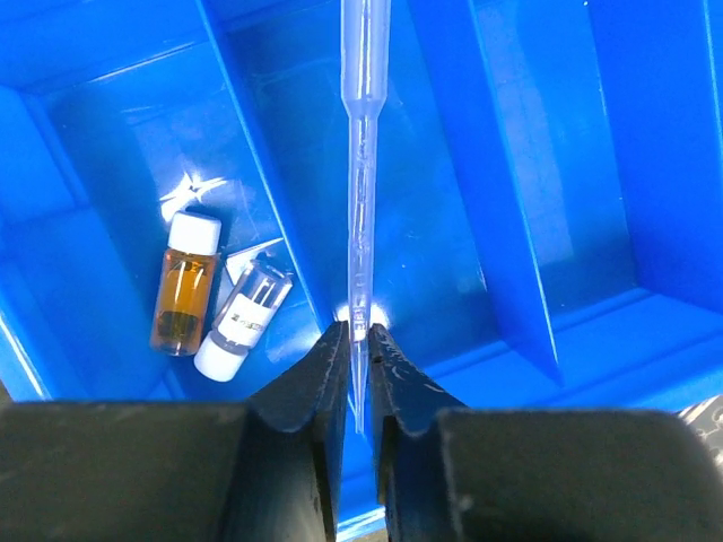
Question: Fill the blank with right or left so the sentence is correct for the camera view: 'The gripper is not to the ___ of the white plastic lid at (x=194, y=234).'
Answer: Left.

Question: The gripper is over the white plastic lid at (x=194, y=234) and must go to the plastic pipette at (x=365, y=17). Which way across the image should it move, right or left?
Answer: Right.

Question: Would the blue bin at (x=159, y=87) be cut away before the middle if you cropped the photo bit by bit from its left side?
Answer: Yes.

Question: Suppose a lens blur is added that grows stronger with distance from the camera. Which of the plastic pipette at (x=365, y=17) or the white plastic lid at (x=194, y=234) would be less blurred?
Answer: The plastic pipette.

